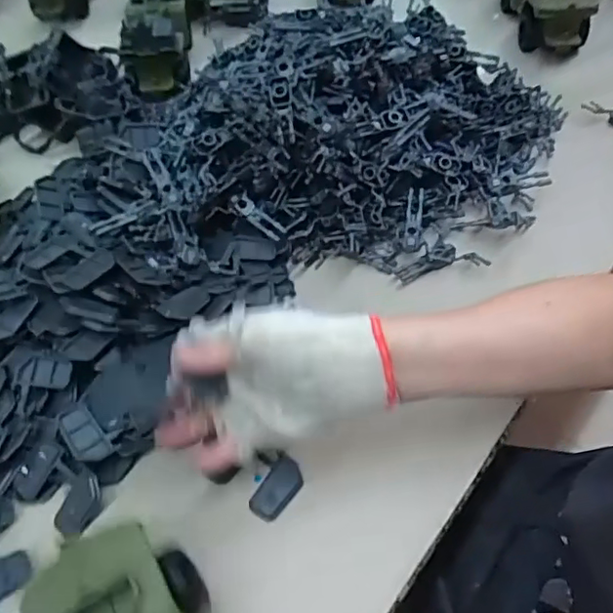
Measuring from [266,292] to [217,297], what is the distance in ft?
0.18

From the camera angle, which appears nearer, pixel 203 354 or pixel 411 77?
pixel 203 354

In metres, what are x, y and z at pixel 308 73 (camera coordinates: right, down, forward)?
(0.002, -0.206, 0.528)

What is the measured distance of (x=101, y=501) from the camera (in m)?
0.42

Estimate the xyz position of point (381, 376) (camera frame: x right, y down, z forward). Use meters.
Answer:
(0.046, 0.043, 0.368)

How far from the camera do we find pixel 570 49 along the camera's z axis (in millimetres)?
738

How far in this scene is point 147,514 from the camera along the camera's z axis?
0.41 metres

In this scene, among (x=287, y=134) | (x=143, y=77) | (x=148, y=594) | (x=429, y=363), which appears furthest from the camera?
(x=143, y=77)

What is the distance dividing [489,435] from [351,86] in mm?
341

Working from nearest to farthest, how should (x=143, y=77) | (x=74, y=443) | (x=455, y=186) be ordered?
(x=74, y=443) → (x=455, y=186) → (x=143, y=77)

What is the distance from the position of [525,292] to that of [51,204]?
1.307 ft

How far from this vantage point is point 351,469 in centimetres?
44.4

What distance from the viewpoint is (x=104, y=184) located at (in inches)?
20.29

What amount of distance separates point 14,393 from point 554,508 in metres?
0.44

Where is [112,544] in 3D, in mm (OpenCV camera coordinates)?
(-108, 132, 328)

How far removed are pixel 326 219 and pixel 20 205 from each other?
12.52 inches

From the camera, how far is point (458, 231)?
568mm

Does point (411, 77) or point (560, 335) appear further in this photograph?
point (411, 77)

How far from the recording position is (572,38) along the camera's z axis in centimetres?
72.7

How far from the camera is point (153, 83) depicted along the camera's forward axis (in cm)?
70.8

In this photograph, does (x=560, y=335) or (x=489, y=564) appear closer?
(x=560, y=335)

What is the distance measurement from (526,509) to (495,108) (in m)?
0.40

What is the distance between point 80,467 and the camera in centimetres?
41.4
